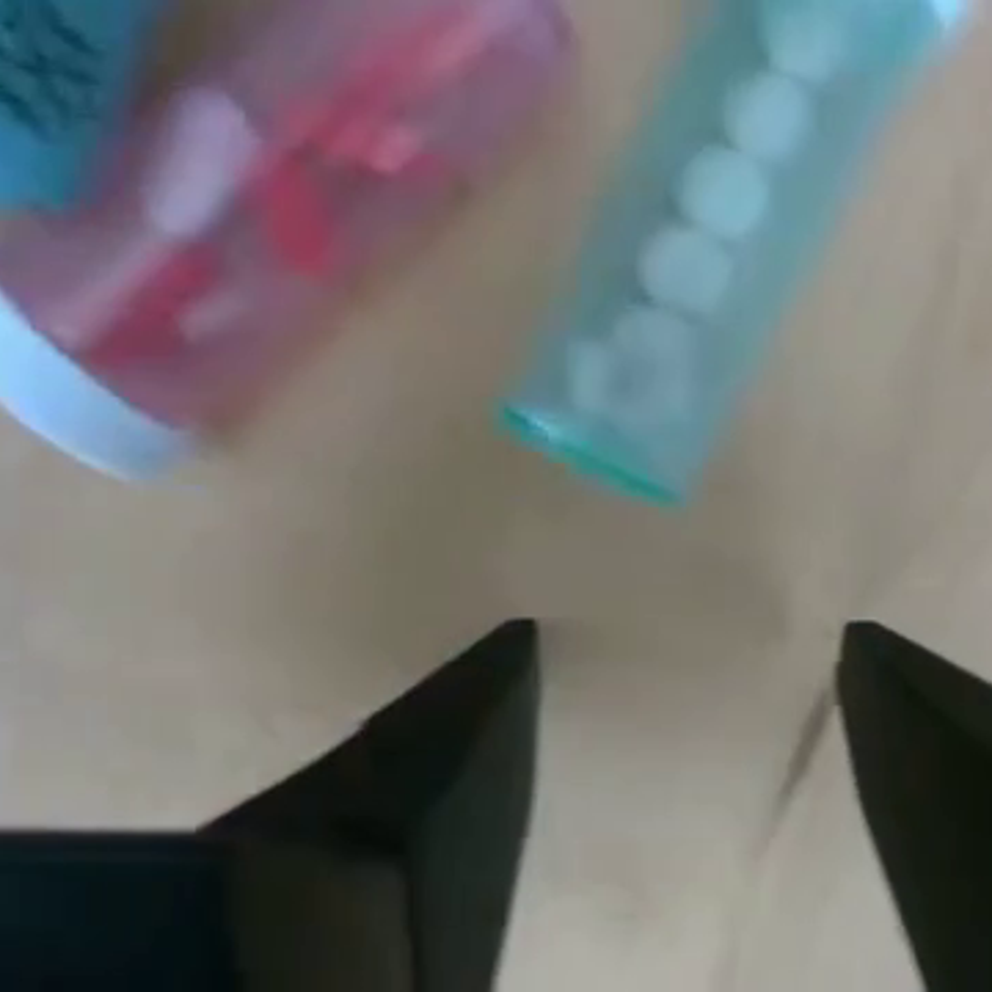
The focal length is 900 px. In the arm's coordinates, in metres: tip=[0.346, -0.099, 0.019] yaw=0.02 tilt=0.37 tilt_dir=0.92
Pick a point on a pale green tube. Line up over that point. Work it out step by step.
Pale green tube: pixel (717, 221)
Spot straight below the gripper: (662, 645)
Error right in the image: about 0.005 m
Error up in the image: about 0.053 m
Image right, in the arm's axes = (cos(yaw), sin(yaw)) = (cos(0.02), sin(0.02)) = (1.000, 0.020)
Image up, in the arm's axes = (-sin(yaw), cos(yaw)) = (-0.020, 1.000)
Move = error right * image right + error up * image up = 0.005 * (1.000, 0.020) + 0.053 * (-0.020, 1.000) = (0.004, 0.053) m
Goal = tip + move = (0.346, -0.099) + (0.004, 0.053) = (0.350, -0.046) m
Distance to move = sqrt(0.004^2 + 0.053^2) = 0.053 m
Lined up already (within 0.02 m)? 0.053 >= 0.02, so no
